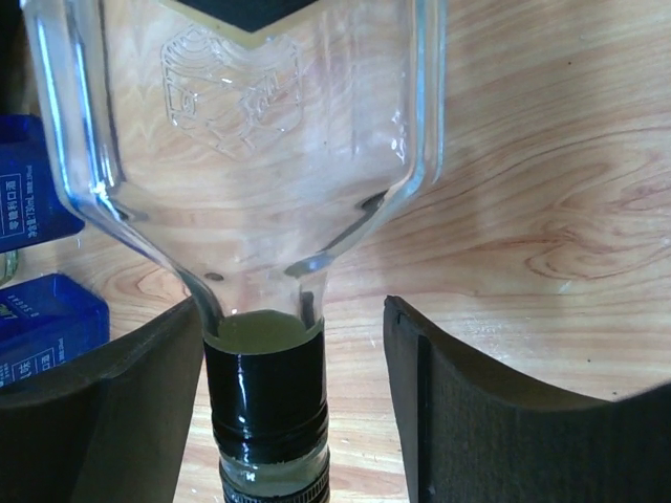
[request] distance camera the spot at x=592, y=380
[millimeters]
[reply] 146 millimetres
[request] For this photo, is the spot at x=416, y=243 or the spot at x=405, y=447 closer to the camera?
[reply] the spot at x=405, y=447
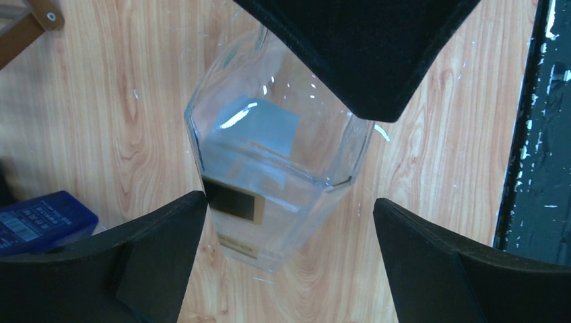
[request] distance camera the spot at x=358, y=175
[millimeters]
[reply] 269 millimetres
[request] For this photo, is the spot at x=354, y=38 or the spot at x=244, y=301 closer to the camera?
[reply] the spot at x=354, y=38
